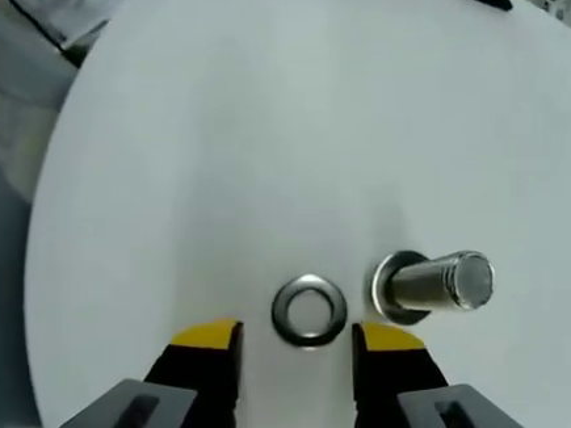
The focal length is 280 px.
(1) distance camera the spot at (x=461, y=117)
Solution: 0.16 meters, roughly.
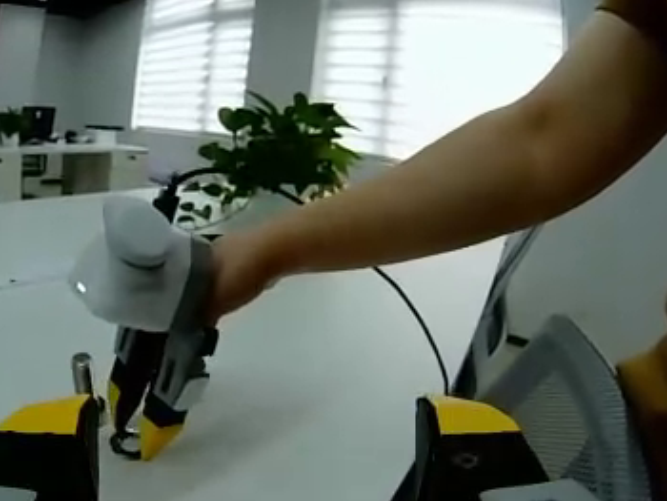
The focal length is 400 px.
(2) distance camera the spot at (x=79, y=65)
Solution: 3.98 meters, roughly.
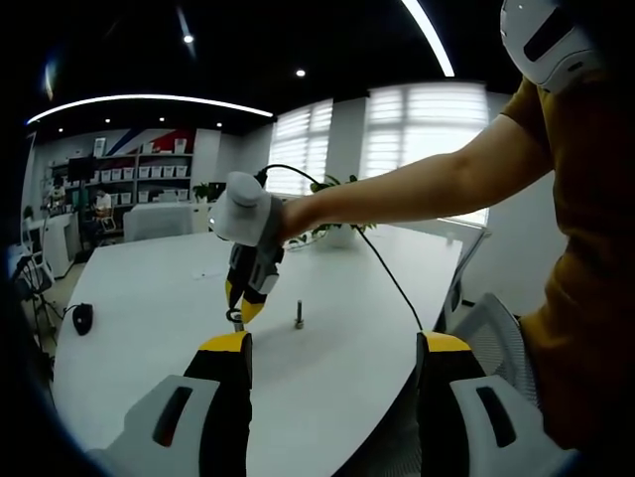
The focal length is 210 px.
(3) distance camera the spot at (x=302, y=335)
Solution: 0.38 meters, roughly.
